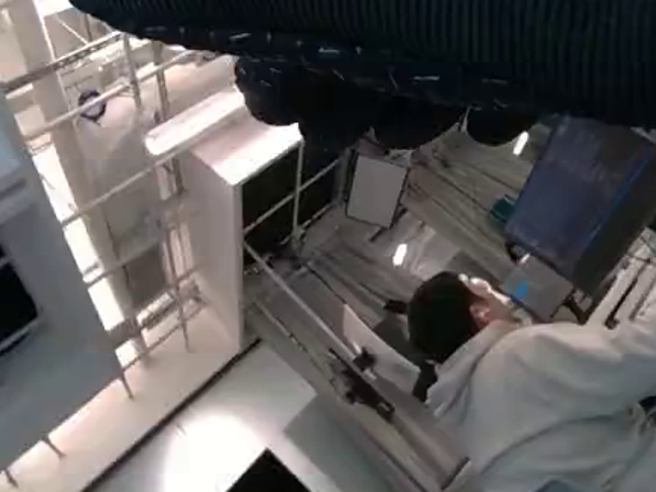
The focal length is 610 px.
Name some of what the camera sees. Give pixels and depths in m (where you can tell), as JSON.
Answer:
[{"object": "monitor", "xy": [587, 199]}, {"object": "seated person", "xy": [535, 389], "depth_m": 1.095}]

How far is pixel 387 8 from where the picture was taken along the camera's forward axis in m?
0.066

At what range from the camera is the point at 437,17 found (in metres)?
0.064

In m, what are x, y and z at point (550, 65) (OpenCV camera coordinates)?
(0.023, -0.019, 0.061)

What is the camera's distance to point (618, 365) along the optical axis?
3.304 ft

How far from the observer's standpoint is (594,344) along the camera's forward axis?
1.036m

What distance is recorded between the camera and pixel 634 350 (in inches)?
39.04

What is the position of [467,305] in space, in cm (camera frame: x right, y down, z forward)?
(29.5, 12.3, 129.7)

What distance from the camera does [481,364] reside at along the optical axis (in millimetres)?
1175

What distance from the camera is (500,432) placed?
1136 millimetres

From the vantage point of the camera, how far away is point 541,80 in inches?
2.46
